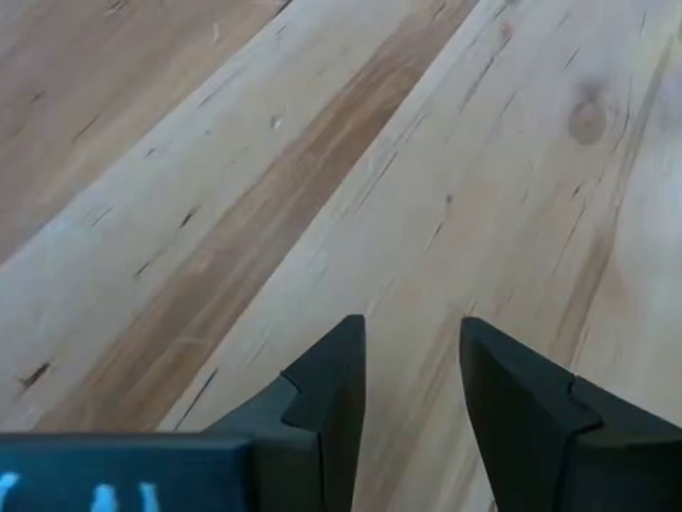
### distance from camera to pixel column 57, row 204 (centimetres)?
10.4

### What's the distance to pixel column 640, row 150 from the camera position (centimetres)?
19.3

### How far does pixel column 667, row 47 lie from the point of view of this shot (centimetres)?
22.2

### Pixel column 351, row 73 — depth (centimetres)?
14.1

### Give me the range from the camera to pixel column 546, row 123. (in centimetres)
17.2

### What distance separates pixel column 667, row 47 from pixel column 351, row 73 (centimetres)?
18.9

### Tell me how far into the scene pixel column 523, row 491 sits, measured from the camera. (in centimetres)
7.1

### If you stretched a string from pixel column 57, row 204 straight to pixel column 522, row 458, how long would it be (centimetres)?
10.5

